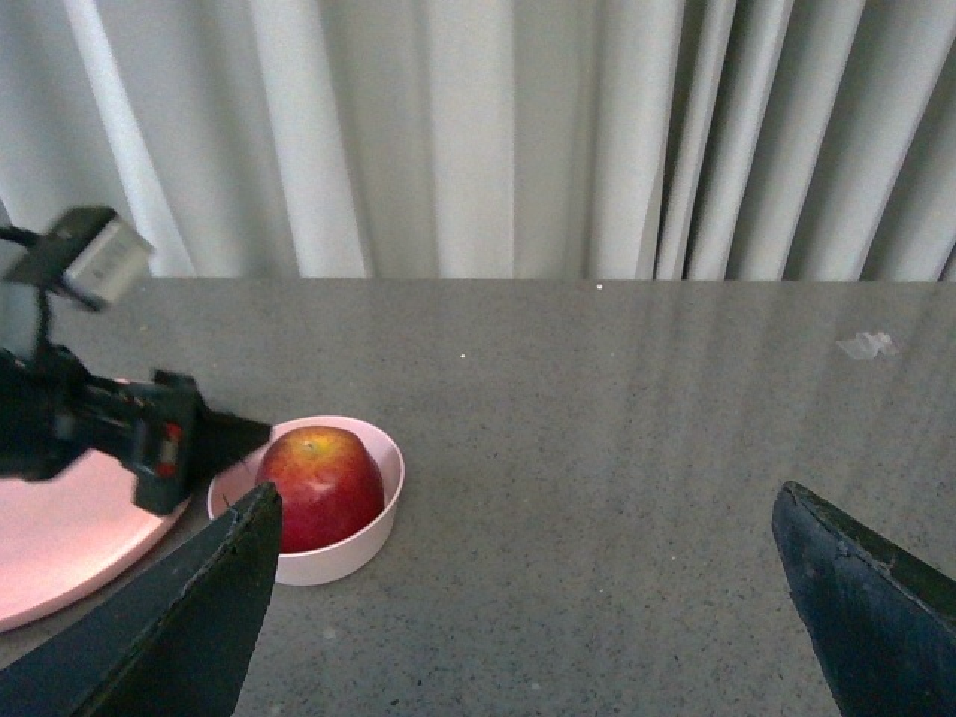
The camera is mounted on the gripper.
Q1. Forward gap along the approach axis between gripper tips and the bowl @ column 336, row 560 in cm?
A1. approx. 16.6cm

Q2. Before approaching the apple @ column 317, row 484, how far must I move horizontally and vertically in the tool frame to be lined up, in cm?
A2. left: 10.0cm, down: 15.7cm

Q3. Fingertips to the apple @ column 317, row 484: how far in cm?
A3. approx. 25.9cm

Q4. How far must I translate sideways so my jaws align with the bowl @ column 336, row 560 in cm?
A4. left: 9.1cm

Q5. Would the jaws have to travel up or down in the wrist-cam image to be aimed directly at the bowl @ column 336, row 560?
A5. down

